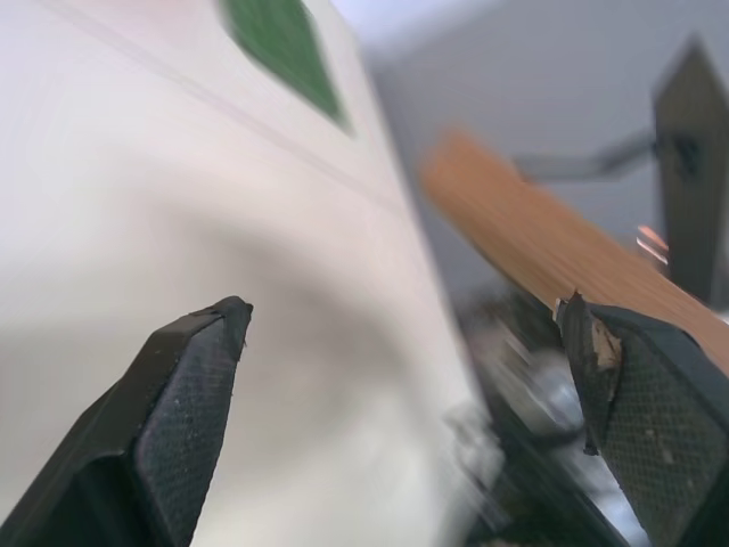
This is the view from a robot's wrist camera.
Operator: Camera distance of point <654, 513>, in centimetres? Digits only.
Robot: 6.9
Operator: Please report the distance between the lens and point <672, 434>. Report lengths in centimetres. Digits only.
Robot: 6.4
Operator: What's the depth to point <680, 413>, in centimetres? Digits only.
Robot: 6.3
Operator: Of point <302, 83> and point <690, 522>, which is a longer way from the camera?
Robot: point <302, 83>
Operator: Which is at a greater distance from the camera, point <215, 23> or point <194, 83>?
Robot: point <215, 23>
